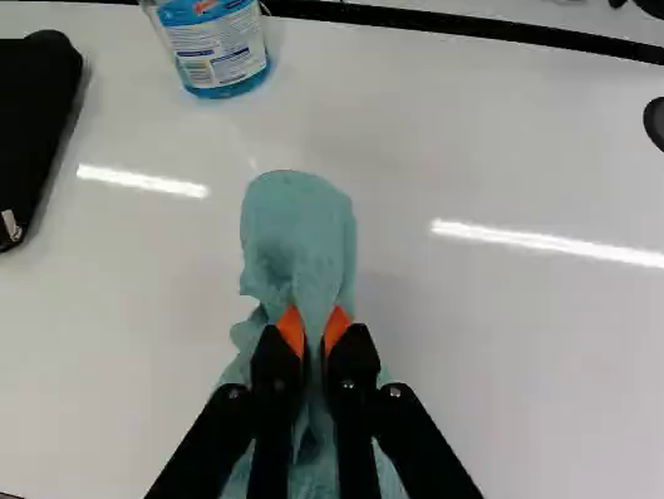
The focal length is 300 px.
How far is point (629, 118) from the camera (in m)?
0.359
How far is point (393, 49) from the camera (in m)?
0.382
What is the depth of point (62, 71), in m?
0.345
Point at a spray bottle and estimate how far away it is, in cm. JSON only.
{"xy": [212, 25], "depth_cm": 28.3}
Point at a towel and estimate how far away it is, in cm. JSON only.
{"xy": [299, 234], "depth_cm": 14.6}
